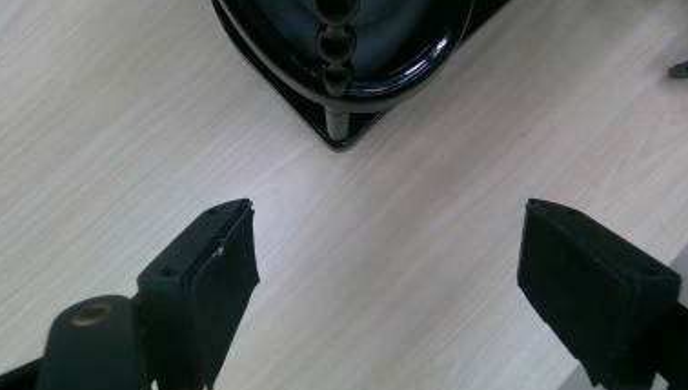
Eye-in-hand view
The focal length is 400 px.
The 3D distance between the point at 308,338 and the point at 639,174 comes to 289 millimeters.
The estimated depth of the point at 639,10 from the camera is 322 millimeters.
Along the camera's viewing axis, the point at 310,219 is 298 millimeters out.
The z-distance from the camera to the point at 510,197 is 304 millimeters.
